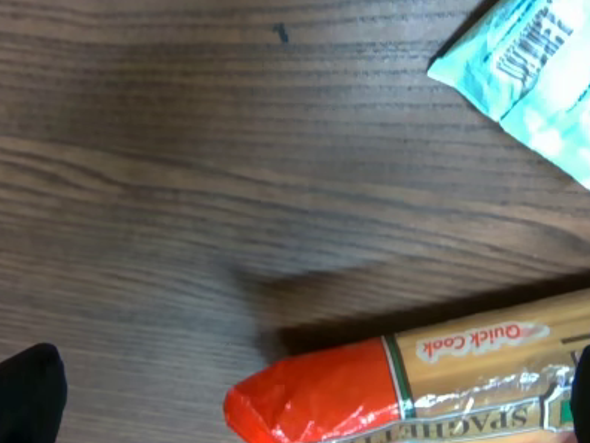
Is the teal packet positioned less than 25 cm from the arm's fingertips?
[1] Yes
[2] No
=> [1] Yes
